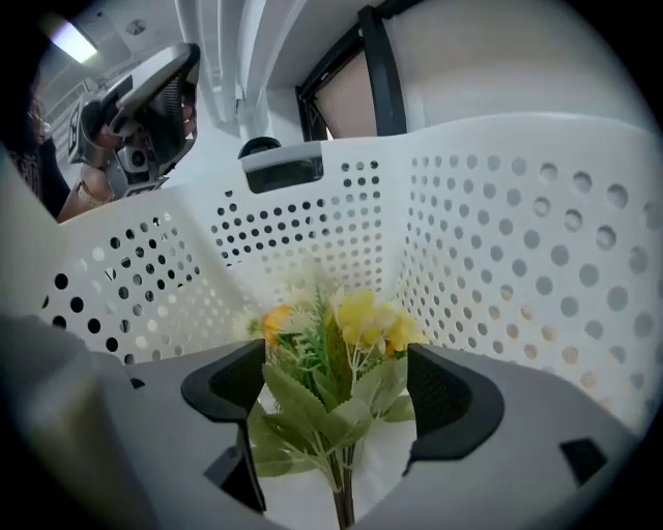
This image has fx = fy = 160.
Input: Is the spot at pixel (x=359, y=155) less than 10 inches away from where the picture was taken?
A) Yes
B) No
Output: A)
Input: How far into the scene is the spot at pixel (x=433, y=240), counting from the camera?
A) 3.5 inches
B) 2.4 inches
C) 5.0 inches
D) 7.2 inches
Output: C)
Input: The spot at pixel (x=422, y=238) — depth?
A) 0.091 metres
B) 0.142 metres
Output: B)
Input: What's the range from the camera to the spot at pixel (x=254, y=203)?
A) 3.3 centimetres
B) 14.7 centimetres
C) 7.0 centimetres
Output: B)
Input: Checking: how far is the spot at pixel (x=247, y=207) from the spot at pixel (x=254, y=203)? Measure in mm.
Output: 9 millimetres.
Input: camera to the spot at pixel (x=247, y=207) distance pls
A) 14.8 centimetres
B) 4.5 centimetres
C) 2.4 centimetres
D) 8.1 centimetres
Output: A)
